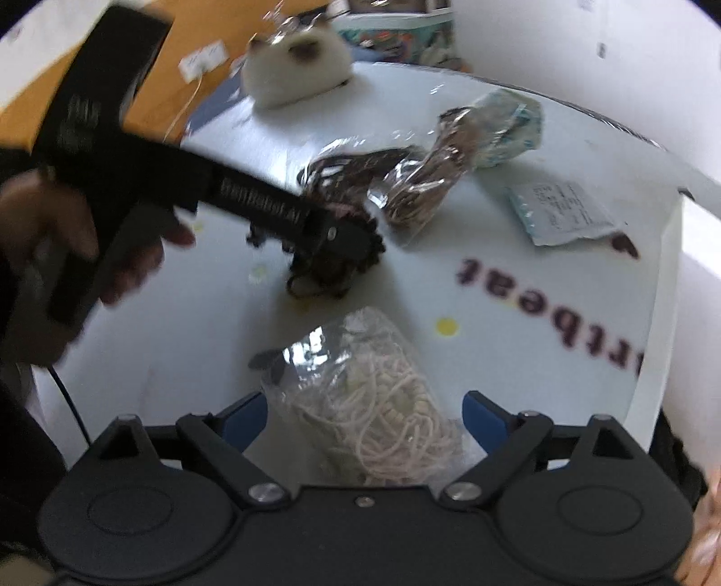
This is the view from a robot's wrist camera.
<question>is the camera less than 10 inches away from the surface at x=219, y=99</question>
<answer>no</answer>
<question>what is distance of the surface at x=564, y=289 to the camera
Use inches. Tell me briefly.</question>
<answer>It's about 8.0 inches away.</answer>
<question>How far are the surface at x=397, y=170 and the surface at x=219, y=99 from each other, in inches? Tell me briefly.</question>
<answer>About 33.5 inches apart.</answer>
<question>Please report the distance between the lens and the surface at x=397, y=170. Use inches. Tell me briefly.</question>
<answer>Looks like 10.0 inches.</answer>
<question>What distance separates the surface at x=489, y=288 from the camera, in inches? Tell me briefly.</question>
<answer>Looks like 8.4 inches.</answer>
